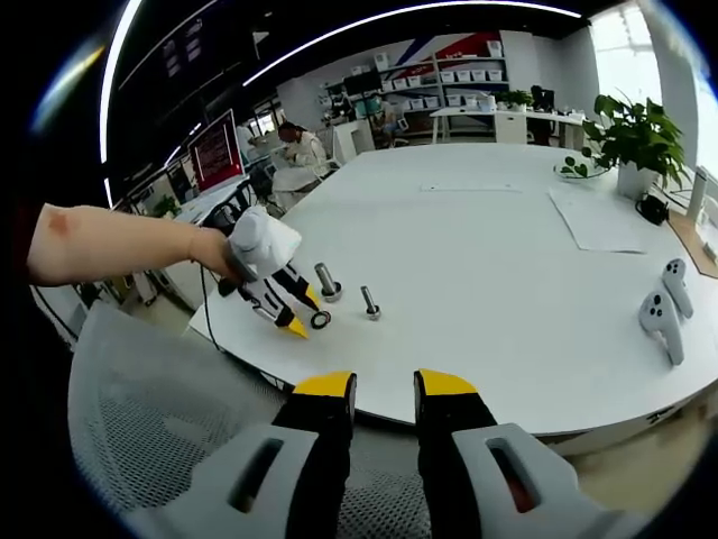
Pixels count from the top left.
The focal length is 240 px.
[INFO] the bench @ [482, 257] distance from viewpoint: 38.3 cm
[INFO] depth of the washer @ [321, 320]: 36.6 cm
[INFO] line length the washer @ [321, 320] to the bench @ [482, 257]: 29.1 cm
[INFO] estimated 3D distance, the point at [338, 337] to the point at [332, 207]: 47.7 cm
